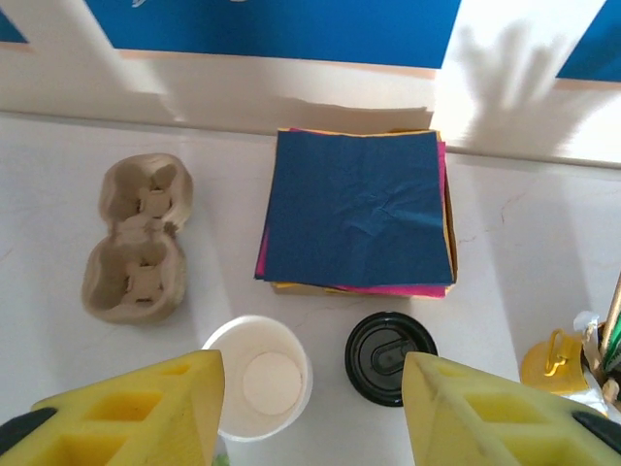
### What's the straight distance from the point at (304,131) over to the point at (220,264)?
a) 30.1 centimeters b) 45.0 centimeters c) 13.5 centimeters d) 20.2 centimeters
d

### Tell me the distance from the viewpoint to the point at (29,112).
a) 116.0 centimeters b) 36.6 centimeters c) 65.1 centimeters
c

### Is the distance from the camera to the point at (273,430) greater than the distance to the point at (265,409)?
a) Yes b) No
b

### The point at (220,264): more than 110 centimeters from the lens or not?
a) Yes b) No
b

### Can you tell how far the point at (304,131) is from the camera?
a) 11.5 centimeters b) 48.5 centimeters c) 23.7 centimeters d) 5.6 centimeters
b

